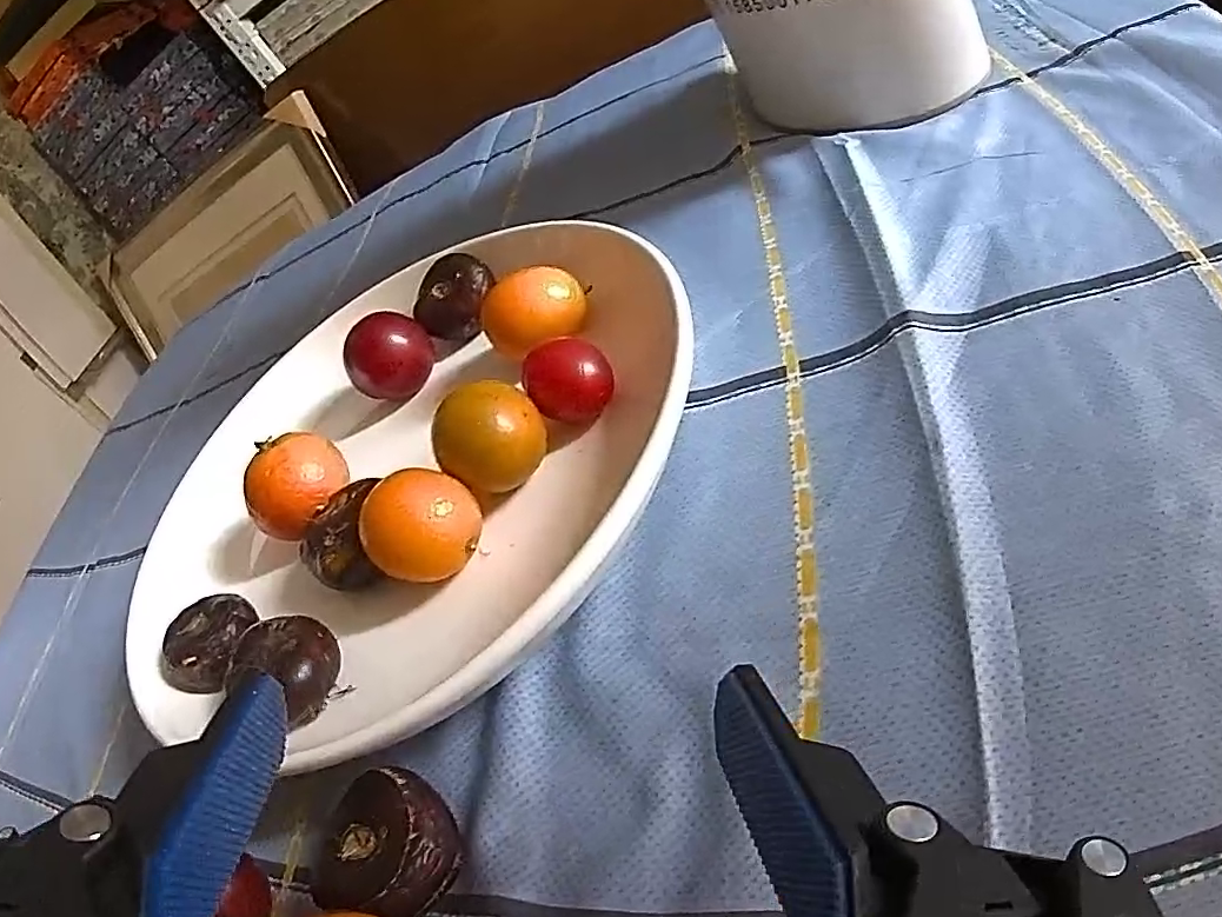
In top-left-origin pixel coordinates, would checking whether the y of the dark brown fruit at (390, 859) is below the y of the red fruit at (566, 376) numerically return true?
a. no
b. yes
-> a
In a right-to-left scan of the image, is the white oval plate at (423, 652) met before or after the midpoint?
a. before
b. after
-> b
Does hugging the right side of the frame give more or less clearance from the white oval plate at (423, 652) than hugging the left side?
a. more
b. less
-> a
